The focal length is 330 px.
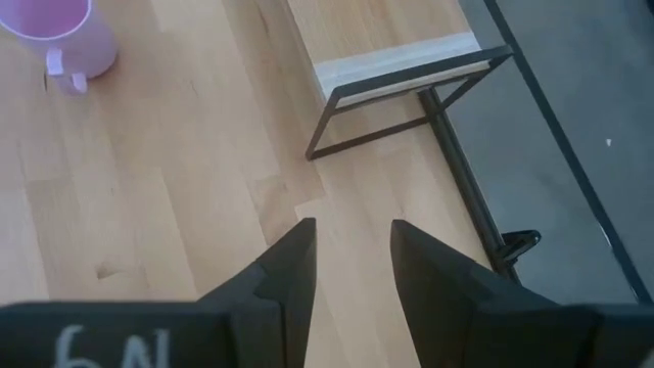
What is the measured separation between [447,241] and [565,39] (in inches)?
75.16

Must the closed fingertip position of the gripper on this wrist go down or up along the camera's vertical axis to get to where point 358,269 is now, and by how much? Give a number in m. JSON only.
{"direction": "down", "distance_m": 0.091}

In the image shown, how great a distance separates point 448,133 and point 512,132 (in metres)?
1.27

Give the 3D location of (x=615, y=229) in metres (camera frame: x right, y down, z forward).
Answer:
(1.353, 0.215, 1.536)

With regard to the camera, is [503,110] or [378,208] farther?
[503,110]

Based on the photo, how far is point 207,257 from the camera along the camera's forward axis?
39.0 centimetres

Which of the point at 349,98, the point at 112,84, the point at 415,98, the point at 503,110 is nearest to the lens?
the point at 349,98

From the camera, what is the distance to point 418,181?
47.5cm

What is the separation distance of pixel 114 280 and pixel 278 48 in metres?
0.36

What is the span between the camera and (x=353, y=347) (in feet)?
1.32

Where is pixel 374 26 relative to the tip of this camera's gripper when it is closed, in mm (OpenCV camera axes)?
(38, -180, 229)

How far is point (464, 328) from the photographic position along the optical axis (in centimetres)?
6.2

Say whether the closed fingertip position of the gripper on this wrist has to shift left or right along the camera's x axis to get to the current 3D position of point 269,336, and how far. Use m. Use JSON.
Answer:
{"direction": "left", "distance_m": 0.019}

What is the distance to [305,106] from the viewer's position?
46.4 centimetres

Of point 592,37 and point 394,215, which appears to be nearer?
point 394,215

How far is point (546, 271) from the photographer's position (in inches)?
55.21

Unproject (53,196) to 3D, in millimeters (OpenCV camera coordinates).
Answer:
(-308, 15, 370)

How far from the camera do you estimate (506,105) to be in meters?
1.57

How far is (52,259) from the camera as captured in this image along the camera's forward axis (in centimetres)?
35.5

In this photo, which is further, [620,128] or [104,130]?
[620,128]

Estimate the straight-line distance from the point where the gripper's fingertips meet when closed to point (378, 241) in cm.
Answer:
34.1

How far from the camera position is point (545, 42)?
172.2 cm

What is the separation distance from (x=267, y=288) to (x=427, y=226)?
42.9 centimetres

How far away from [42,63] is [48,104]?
0.06m

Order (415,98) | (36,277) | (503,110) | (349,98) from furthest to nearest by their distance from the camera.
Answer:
1. (503,110)
2. (415,98)
3. (36,277)
4. (349,98)

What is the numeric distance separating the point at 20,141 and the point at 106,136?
0.09 m

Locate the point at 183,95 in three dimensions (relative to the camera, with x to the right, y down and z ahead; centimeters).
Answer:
(-18.7, -11.5, 43.0)
